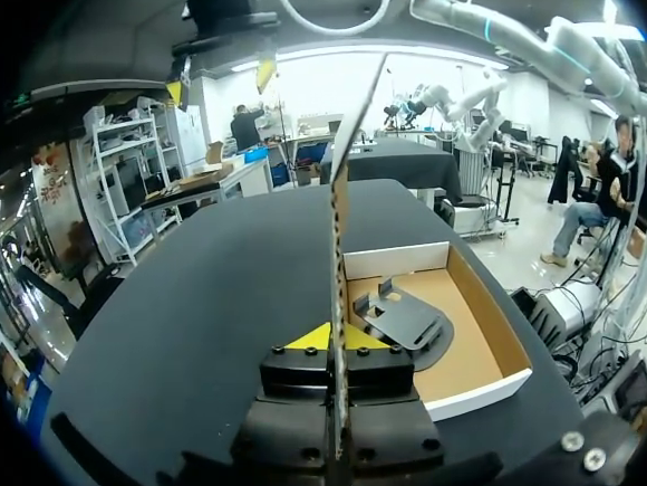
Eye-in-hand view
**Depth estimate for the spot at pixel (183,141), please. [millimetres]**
2970 mm

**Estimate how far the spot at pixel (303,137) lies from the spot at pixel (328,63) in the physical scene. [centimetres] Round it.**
160 cm

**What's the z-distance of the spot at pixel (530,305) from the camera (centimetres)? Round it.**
87 cm

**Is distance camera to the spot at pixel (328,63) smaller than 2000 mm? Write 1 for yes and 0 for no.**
0

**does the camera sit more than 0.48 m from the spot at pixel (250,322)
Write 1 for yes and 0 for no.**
0

